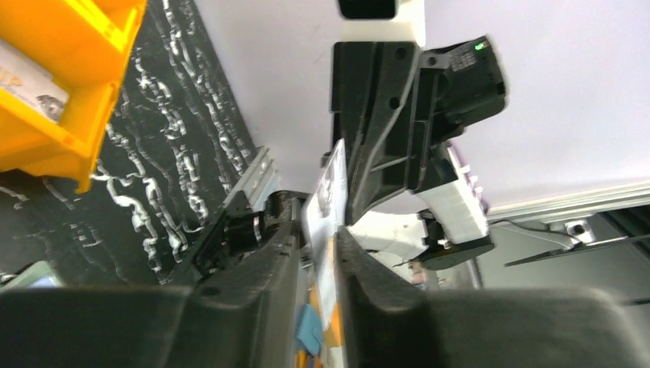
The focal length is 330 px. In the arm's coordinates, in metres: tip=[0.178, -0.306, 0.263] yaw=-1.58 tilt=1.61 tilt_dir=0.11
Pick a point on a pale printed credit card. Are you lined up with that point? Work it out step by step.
Pale printed credit card: pixel (323, 211)
Where the gripper would land if it went straight down: left of the image
Error right in the image ≈ -0.010 m (measured in the arm's xy plane; from this camera angle, the point appears right of the landing spot)
Error up in the image ≈ -0.001 m
Image right, in the arm's axes = (cos(yaw), sin(yaw)) = (cos(-1.58), sin(-1.58)) = (-0.009, -1.000)
Image up, in the arm's axes = (-sin(yaw), cos(yaw)) = (1.000, -0.009)
Move = error right × image right + error up × image up = -0.010 × (-0.009, -1.000) + (-0.001) × (1.000, -0.009) = (-0.001, 0.010) m
New position = tip + move = (0.178, -0.306) + (-0.001, 0.010) = (0.177, -0.296) m
Length of the move = √((-0.001)² + 0.010²) = 0.010 m
Lined up (within 0.02 m)? 0.010 < 0.02, so yes
